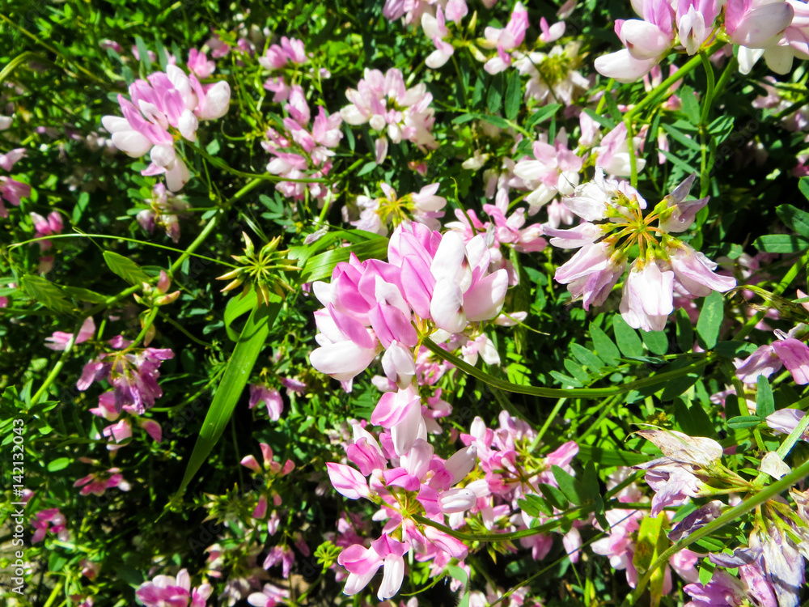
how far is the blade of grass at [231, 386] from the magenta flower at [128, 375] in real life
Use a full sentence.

The distance of the magenta flower at [128, 375] from the blade of grass at [231, 386] is about 4.2 cm.

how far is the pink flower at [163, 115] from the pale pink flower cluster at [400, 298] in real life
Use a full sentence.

The distance of the pale pink flower cluster at [400, 298] from the pink flower at [163, 115] is about 7.9 cm.

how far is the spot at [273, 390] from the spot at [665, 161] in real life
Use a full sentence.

The distance of the spot at [665, 161] from the spot at [273, 390] is about 11.3 cm.

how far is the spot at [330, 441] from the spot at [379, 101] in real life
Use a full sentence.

The distance of the spot at [379, 101] from the spot at [330, 441] is about 9.1 cm.

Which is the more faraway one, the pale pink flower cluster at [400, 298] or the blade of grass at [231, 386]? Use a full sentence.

Of the pale pink flower cluster at [400, 298] and the blade of grass at [231, 386], the one farther from the camera is the blade of grass.

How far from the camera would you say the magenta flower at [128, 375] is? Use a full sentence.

Along the camera's viewing axis, the magenta flower at [128, 375] is 13.8 cm out.

